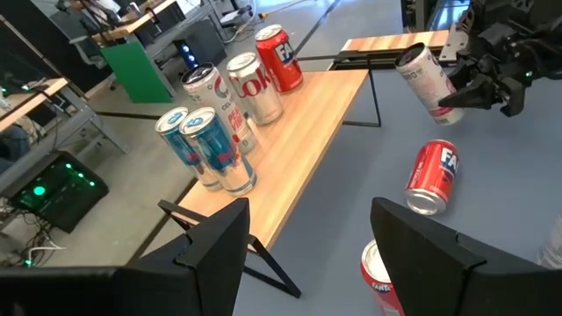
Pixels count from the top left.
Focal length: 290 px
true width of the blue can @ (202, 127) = 3.9 centimetres.
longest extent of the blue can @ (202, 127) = 12.7 centimetres.
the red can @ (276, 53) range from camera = 45.9 centimetres.
